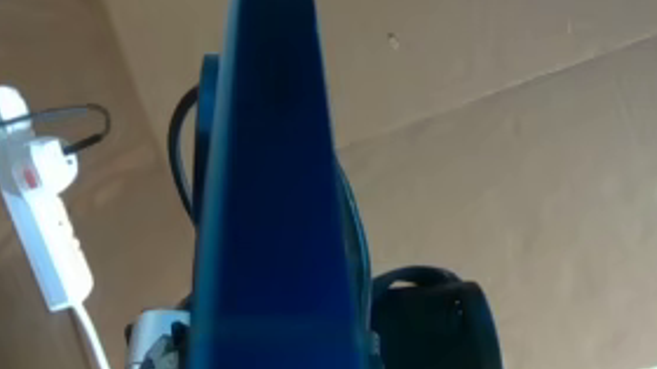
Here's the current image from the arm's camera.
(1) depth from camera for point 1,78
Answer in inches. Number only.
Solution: 28.0
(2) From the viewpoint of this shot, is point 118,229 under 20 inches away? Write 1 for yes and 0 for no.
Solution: 0
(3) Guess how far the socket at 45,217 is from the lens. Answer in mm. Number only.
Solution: 665
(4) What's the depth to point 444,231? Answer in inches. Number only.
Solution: 41.2
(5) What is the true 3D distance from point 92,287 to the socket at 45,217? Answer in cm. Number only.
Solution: 12.4
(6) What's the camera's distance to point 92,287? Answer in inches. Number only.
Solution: 30.0
